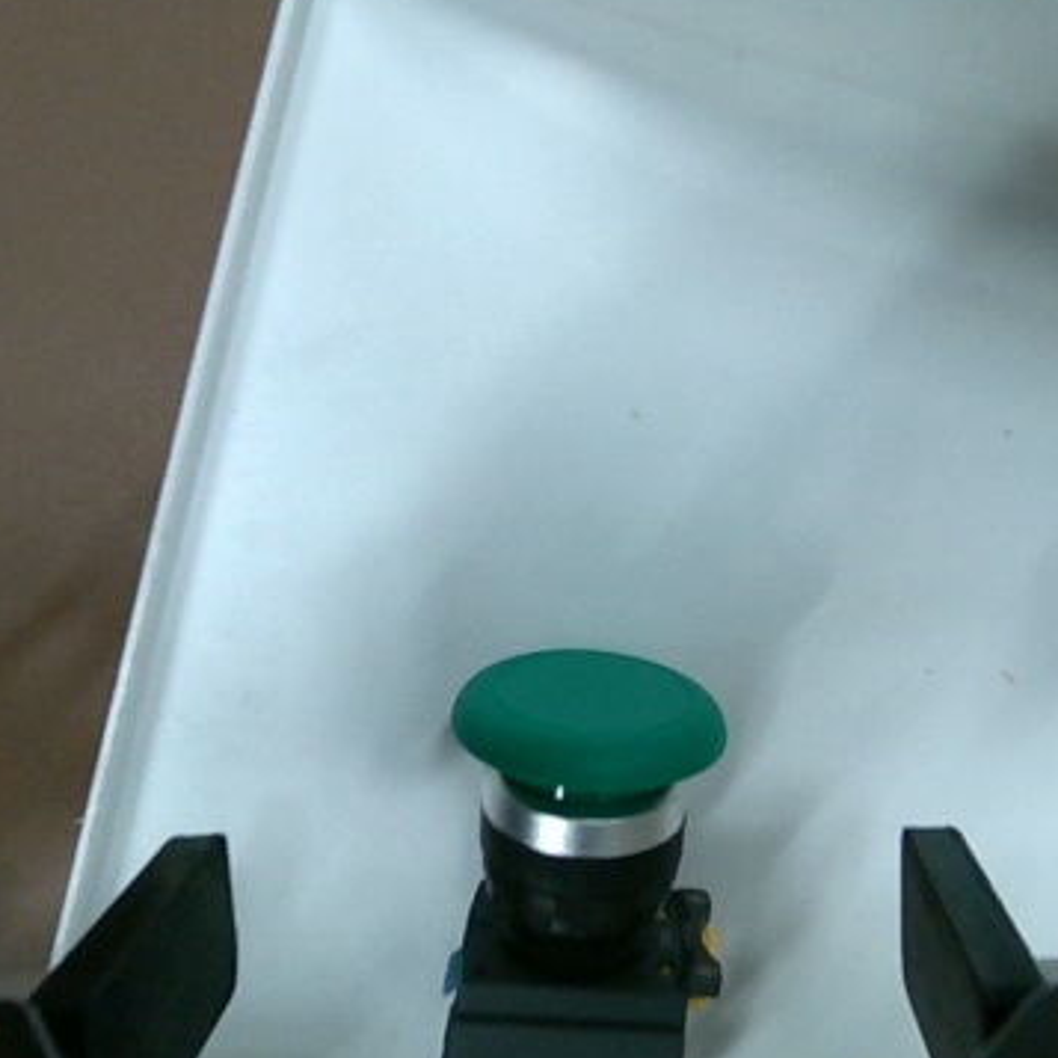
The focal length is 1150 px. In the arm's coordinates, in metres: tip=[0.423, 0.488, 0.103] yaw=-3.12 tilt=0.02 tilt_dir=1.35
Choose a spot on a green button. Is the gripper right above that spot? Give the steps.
Green button: at (585, 860)
Where the gripper would land: (575, 770)
Error right in the image: about 0.002 m
Error up in the image: about -0.017 m
Image right, in the arm's axes = (cos(yaw), sin(yaw)) = (cos(-3.12), sin(-3.12)) = (-1.000, -0.022)
Image up, in the arm's axes = (-sin(yaw), cos(yaw)) = (0.022, -1.000)
Move = error right * image right + error up * image up = 0.002 * (-1.000, -0.022) + (-0.017) * (0.022, -1.000) = (-0.002, 0.017) m
Target = tip + move = (0.423, 0.488) + (-0.002, 0.017) = (0.421, 0.505) m
Length of the move = sqrt((-0.002)^2 + 0.017^2) = 0.017 m
Lined up (within 0.02 m)? 0.017 < 0.02, so yes
